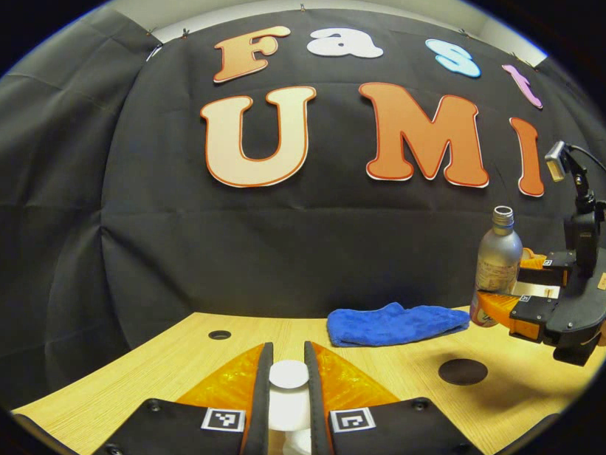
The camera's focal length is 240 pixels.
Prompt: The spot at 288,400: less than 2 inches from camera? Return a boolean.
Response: False

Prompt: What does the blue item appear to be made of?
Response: Soft fabric

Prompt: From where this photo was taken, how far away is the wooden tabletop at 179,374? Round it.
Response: 11 inches

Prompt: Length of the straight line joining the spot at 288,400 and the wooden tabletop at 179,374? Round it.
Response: 13 inches

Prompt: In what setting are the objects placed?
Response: The objects are on a light wooden table in front of a black backdrop.

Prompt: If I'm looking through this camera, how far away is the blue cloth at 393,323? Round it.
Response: 19 inches

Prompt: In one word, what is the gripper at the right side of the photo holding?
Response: Bottle

